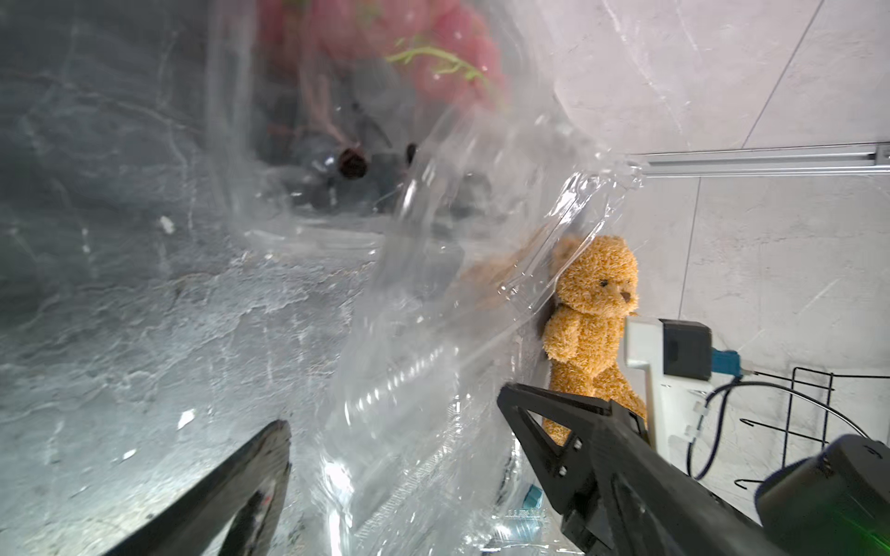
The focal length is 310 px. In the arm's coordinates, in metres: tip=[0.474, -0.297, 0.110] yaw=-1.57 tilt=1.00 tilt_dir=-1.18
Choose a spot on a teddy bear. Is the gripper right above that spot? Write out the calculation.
Teddy bear: at (598, 298)
Where the gripper would land: (283, 362)
Offset right in the image ≈ 0.401 m
Offset up in the image ≈ -0.042 m (measured parallel to the ground, though from here the point appears above the landing spot)
Image right, in the arm's axes = (cos(yaw), sin(yaw)) = (cos(-1.57), sin(-1.57)) = (0.001, -1.000)
Image up, in the arm's axes = (-sin(yaw), cos(yaw)) = (1.000, 0.001)
Move = offset right × image right + offset up × image up = 0.401 × (0.001, -1.000) + (-0.042) × (1.000, 0.001) = (-0.042, -0.401) m
Goal = tip + move = (0.474, -0.297) + (-0.042, -0.401) = (0.432, -0.698) m
Distance to move = √((-0.042)² + (-0.401)²) = 0.403 m
Lined up (within 0.02 m)? 0.403 ≥ 0.02, so no
